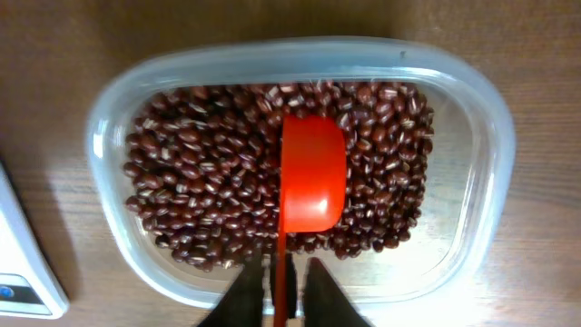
Prompt: Give me the depth of pixel x=471, y=242. In centimetres, please. Return JSON.
Response: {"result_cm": 11.9}

Prompt: How far is pixel x=34, y=153 from pixel x=420, y=160? In centimetres, please. Return JSON.
Response: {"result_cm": 25.4}

Prompt: Looking at this photo, what's the depth of pixel x=420, y=160? In centimetres, please. Return JSON.
Response: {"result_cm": 14.5}

Prompt: Is the camera more than 18 centimetres away from pixel x=404, y=57? Return JSON.
Response: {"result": false}

Prompt: distance from camera to pixel x=379, y=293? In centimetres, please. Return JSON.
Response: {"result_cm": 23.1}

Prompt: Okay, pixel x=230, y=294 versus pixel x=34, y=153: which one's closer to the camera? Return JSON.
Response: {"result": "pixel x=230, y=294"}

